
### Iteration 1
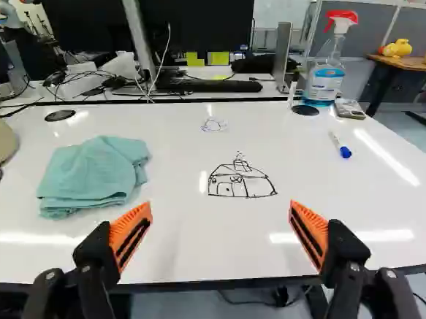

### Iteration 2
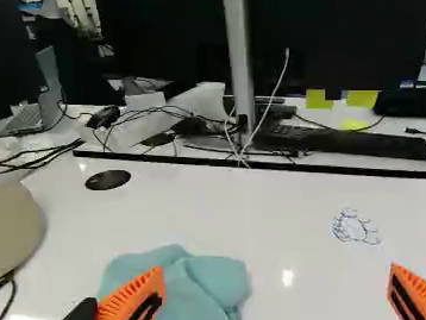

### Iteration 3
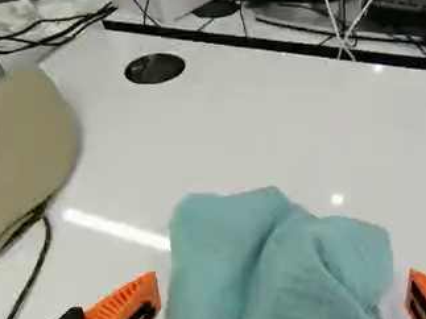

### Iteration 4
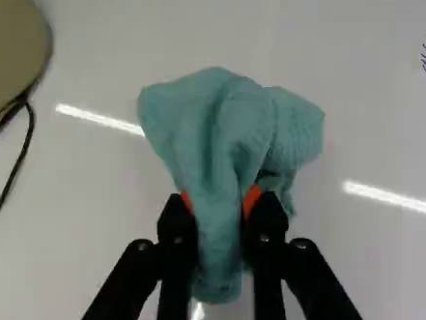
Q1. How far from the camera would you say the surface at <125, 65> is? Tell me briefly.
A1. Looks like 28.4 cm.

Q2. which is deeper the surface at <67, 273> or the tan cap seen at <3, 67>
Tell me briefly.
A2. The farther one is the tan cap seen at <3, 67>.

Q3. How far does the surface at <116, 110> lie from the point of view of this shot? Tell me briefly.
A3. It's 25.6 cm away.

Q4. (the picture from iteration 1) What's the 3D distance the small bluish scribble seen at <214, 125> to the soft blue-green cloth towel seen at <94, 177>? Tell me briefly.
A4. That's roughly 33.6 cm.

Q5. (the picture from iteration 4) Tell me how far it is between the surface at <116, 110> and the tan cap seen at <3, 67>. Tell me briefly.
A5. Somewhere around 14.9 cm.

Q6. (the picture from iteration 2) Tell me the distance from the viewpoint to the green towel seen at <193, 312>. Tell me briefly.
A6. 28.3 cm from the camera.

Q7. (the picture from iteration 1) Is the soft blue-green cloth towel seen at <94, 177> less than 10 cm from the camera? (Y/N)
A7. N

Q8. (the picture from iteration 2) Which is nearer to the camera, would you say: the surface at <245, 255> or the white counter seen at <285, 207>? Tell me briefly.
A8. It's the surface at <245, 255>.

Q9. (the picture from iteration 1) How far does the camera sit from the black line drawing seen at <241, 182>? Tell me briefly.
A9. 33.3 cm, roughly.

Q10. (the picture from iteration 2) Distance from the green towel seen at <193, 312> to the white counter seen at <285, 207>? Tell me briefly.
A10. About 28.0 cm.

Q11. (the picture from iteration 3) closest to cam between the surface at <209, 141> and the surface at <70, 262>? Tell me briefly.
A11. The surface at <70, 262>, it seems.

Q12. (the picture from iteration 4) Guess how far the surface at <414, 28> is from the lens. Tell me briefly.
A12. It's about 28.6 cm away.

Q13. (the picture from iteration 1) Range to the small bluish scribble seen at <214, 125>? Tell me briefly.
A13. Its depth is about 52.8 cm.

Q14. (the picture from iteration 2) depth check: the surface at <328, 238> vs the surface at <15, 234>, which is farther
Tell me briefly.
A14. The surface at <15, 234> sits farther back.

